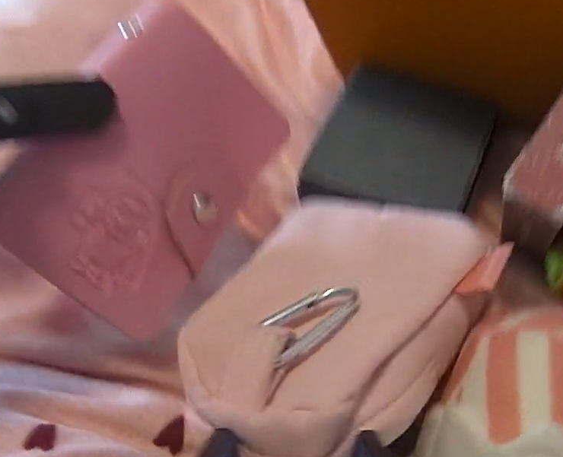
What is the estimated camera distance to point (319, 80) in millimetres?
280

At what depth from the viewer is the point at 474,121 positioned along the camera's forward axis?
22.4 centimetres

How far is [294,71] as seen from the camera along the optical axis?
29.0 cm

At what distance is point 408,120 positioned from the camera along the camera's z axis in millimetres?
230

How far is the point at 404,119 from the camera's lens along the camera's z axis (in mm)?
231

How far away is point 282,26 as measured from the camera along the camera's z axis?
308mm
